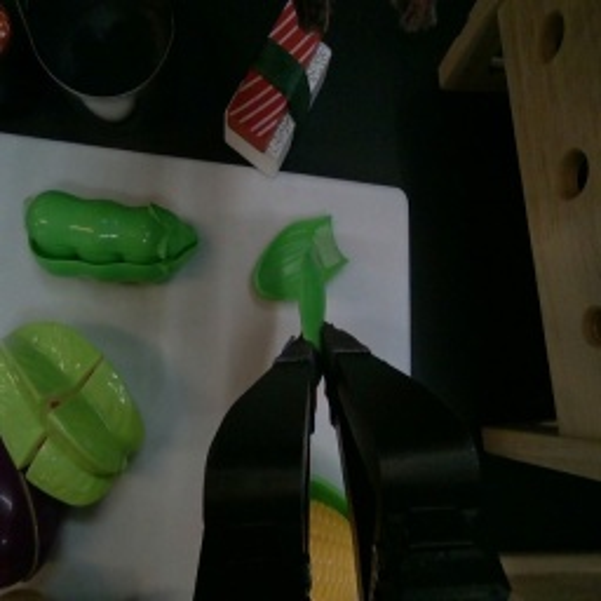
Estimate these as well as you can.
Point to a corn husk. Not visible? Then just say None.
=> (301, 254)
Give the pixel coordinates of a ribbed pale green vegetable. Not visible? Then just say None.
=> (69, 414)
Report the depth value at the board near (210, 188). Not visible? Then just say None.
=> 220 mm.
